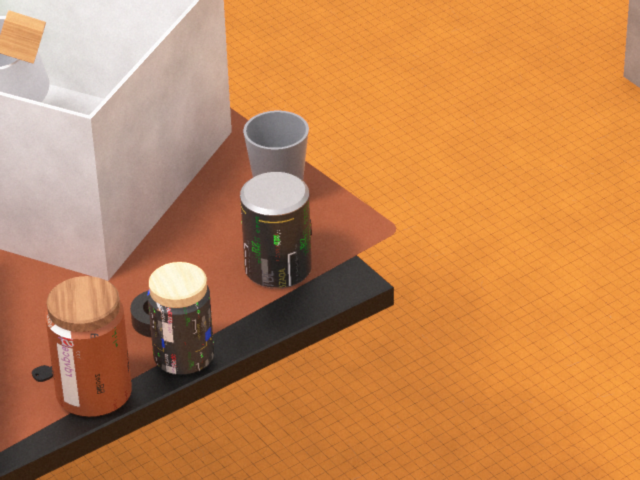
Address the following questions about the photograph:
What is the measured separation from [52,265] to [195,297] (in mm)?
269

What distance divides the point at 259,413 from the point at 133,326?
2.604 feet

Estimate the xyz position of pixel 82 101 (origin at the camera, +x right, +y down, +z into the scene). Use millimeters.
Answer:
(-288, -168, 2750)

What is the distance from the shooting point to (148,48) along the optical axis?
105.19 inches

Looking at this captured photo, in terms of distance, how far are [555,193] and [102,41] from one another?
1.09 m

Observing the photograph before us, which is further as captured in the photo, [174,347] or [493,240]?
[493,240]

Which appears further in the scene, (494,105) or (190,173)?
(494,105)

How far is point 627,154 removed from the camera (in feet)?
11.96

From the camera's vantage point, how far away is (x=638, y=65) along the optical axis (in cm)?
375.9

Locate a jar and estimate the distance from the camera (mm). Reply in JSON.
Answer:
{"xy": [88, 346], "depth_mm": 2255}

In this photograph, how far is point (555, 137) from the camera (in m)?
3.69

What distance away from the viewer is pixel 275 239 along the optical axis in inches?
95.43

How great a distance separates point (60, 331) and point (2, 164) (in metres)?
0.28

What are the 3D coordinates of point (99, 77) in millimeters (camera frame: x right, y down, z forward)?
(-266, -196, 2735)

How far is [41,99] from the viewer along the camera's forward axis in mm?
2628

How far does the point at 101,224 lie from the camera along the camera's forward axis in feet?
8.01

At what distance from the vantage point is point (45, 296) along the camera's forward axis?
8.111ft

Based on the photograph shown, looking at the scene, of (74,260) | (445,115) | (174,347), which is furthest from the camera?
(445,115)

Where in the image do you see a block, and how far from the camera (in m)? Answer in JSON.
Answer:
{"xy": [21, 36], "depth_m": 2.524}
